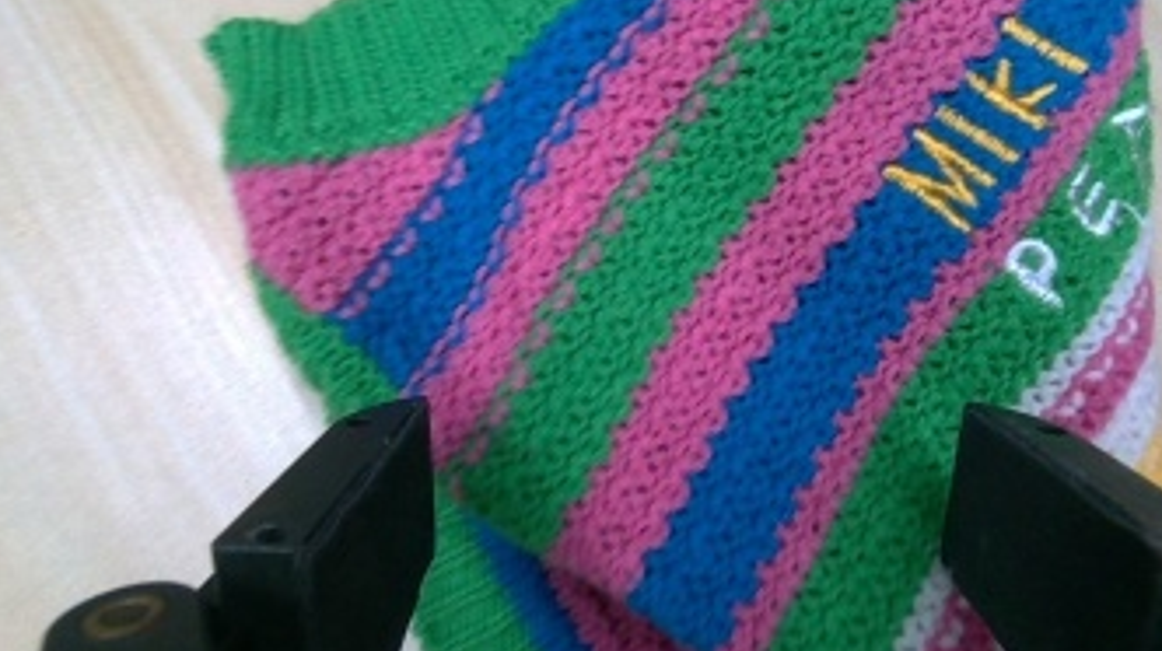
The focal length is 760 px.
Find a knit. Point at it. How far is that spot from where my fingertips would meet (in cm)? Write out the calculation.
Where the fingertips would meet: pixel (675, 432), depth ~ 11.2 cm
Knit: pixel (736, 222), depth ~ 9.7 cm
Ahead = object depth - fingertip depth = 9.7 - 11.2 = -1.5 cm
Right of the fingertips ~ 0.7 cm
Down from the fingertips ~ -2.8 cm
Distance = sqrt(ahead**2 + right**2 + down**2) = sqrt((-1.5)**2 + 0.7**2 + (-2.8)**2) = 3.3 cm
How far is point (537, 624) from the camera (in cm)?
12.4
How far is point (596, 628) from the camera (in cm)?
12.3
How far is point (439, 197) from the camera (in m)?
0.100
